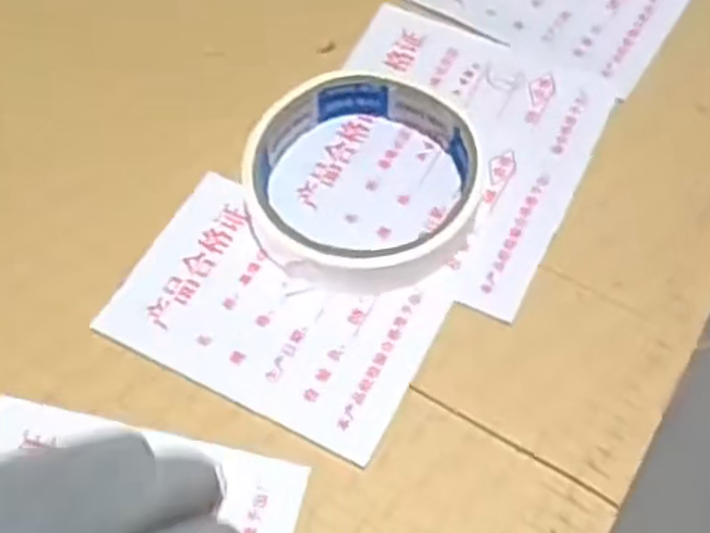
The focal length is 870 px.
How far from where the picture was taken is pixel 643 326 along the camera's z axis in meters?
0.301

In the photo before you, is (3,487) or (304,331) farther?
(304,331)

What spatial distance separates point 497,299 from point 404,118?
0.285 ft

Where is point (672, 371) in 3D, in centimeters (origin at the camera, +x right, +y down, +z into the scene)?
(10.7, 3.6, 29.3)

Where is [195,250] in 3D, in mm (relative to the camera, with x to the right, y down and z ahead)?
(-58, -6, 317)

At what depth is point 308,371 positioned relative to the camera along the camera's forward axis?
0.292m

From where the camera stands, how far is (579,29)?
0.369 m

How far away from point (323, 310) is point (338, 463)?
0.056 meters

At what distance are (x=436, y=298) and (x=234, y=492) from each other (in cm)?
9.5

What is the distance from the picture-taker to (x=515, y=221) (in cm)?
32.2

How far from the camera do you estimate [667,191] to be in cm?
32.9

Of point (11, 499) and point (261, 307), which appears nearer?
point (11, 499)

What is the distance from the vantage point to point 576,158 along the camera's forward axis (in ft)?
1.097

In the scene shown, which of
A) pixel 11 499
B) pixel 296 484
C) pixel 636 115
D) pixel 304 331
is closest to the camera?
pixel 11 499

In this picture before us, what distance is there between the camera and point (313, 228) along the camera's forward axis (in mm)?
322

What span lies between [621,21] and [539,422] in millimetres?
186

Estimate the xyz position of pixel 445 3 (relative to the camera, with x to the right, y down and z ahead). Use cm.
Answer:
(3.9, -11.4, 37.6)

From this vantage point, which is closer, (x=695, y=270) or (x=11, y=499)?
(x=11, y=499)

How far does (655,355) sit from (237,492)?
147 mm

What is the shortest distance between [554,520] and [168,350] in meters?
0.137

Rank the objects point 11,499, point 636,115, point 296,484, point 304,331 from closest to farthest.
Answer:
point 11,499
point 296,484
point 304,331
point 636,115

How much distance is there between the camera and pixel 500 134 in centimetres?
34.2

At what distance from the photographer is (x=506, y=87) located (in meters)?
0.353
